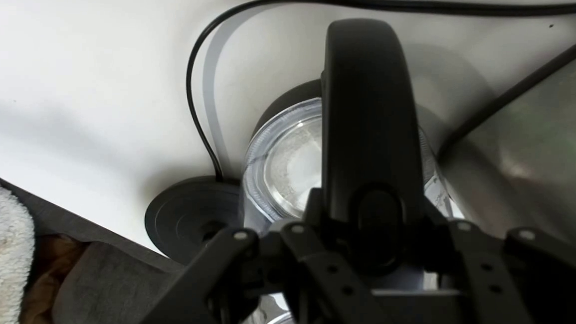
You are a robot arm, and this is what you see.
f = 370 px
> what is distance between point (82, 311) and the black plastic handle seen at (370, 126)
About 95.7 cm
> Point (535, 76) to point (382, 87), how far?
About 19.5 cm
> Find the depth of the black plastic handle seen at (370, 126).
About 14.0 cm
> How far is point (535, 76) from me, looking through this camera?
About 27.0 cm
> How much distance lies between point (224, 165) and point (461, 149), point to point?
About 20.8 cm
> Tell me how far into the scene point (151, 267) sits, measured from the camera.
About 99.5 cm
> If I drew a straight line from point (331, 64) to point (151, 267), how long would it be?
About 97.9 cm
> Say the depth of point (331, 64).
About 15.8 cm
